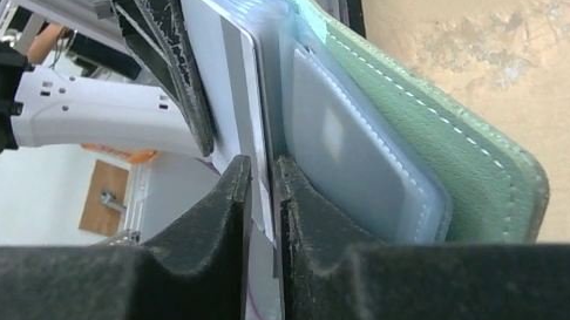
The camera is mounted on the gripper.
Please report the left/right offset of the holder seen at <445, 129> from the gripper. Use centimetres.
3.4 centimetres to the right
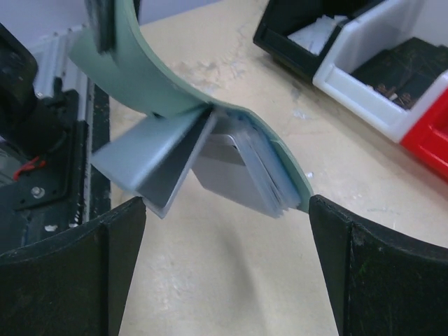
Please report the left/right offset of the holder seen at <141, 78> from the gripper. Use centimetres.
3.6 centimetres to the left
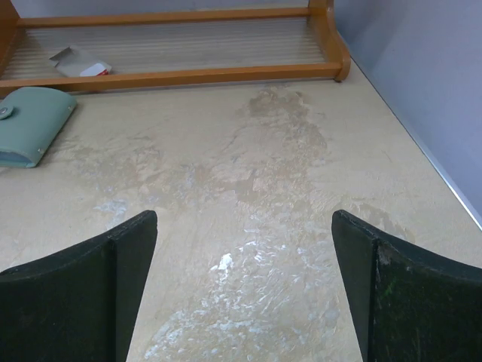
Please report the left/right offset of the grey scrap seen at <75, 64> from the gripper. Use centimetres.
22.8 centimetres to the left
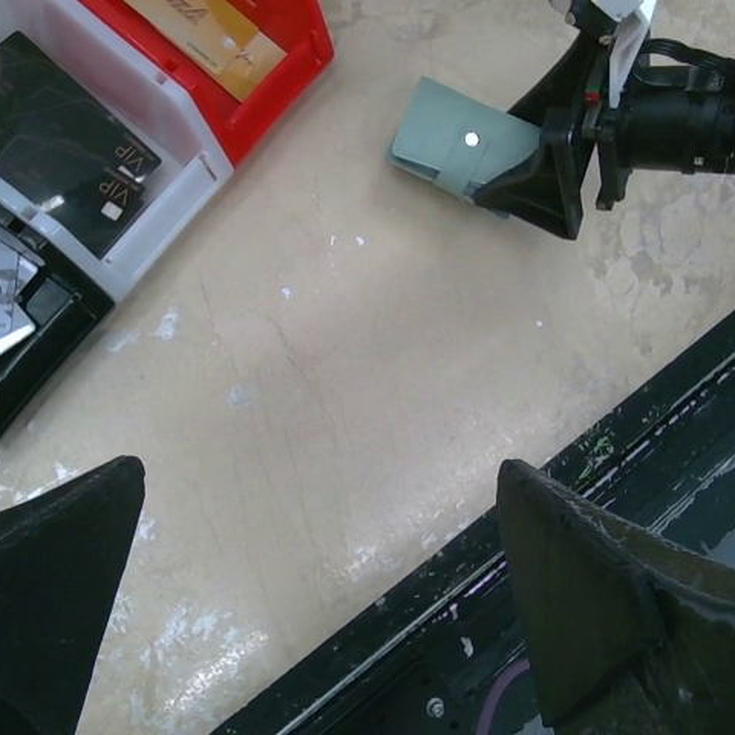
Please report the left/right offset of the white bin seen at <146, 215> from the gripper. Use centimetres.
12.1 centimetres to the left
